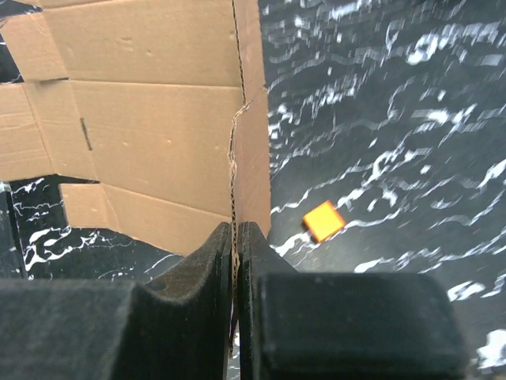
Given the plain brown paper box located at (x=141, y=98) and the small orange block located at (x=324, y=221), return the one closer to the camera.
the plain brown paper box
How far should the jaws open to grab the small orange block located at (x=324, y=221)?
roughly 3.1 cm
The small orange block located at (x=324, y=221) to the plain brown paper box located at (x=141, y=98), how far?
roughly 18.9 cm
